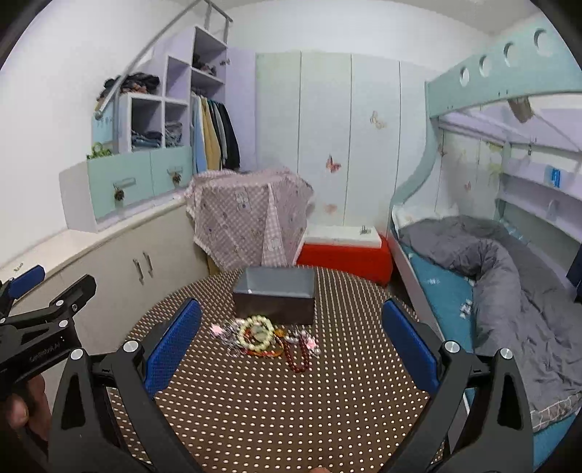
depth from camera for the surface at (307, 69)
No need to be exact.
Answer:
1.39 meters
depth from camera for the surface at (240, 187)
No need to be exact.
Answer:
1.09 meters
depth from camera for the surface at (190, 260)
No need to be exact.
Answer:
1.17 meters
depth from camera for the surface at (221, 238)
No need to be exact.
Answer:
1.21 meters
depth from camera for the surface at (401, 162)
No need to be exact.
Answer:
1.53 meters
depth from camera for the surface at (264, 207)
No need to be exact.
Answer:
1.09 meters
